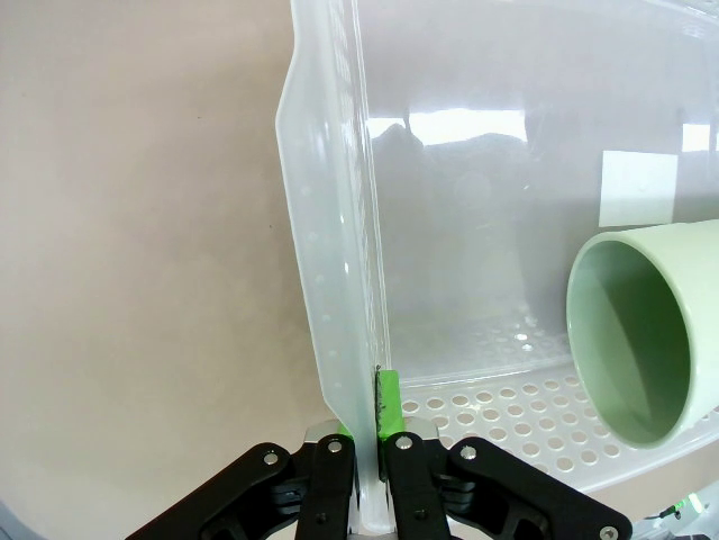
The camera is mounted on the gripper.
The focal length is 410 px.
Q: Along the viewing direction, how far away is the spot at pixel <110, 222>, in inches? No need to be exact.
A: Roughly 6 inches.
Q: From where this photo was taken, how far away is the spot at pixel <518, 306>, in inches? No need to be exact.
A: It's roughly 7 inches from the lens.
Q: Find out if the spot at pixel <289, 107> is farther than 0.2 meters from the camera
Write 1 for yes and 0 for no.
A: 0
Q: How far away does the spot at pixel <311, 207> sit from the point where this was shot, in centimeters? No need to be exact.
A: Roughly 8 centimeters.
